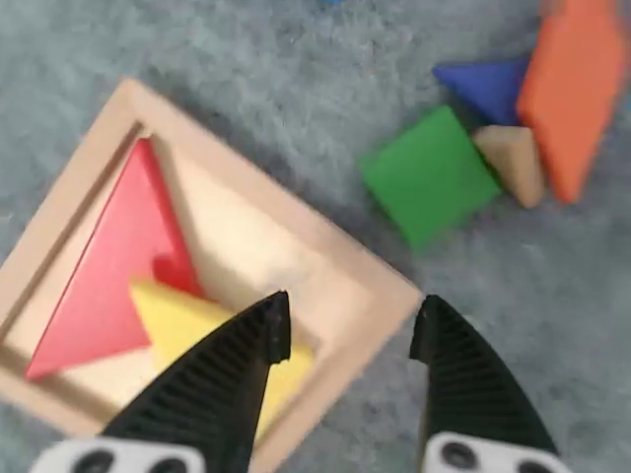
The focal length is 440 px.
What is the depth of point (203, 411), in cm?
8.4
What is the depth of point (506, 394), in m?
0.089
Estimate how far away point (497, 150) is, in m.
0.138
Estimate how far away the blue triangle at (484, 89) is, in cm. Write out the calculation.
Real size ≈ 2.0 cm
Endpoints: (481, 63), (489, 123)
Size in the image = sqrt((489 - 481)^2 + (123 - 63)^2) = 61 px
Distance from the camera = focal length * real size / size in the image = 440 * 2.0 / 61 = 14.4 cm
